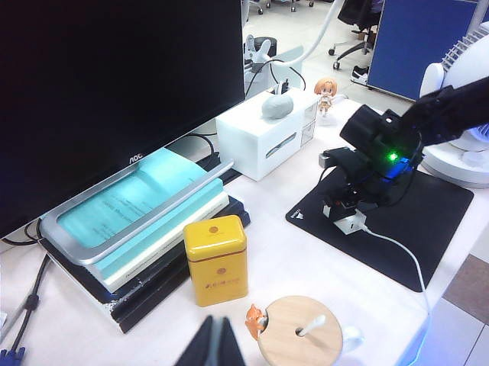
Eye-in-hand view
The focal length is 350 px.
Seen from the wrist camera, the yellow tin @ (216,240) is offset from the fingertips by 0.041 meters left.
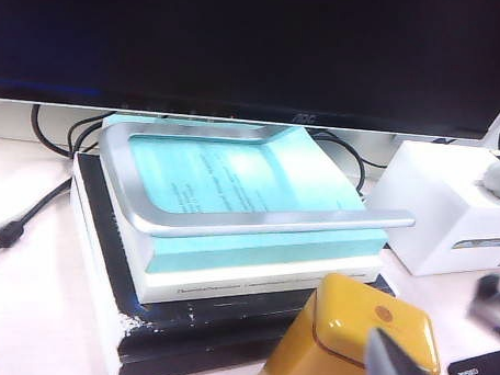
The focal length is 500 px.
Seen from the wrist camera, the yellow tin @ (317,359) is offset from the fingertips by 0.071 meters right.
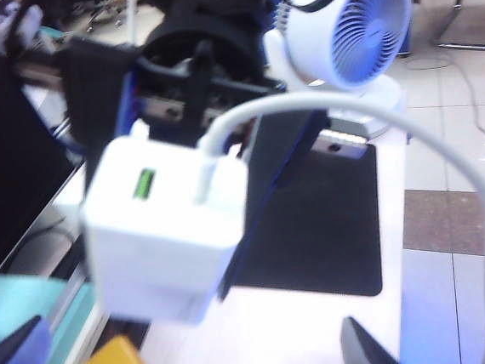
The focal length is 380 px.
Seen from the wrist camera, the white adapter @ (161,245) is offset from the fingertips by 0.010 meters left.
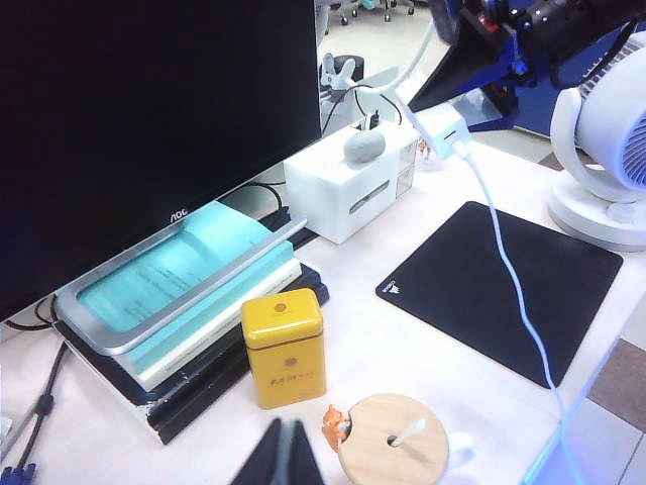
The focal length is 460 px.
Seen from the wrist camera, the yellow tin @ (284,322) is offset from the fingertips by 0.044 meters left.
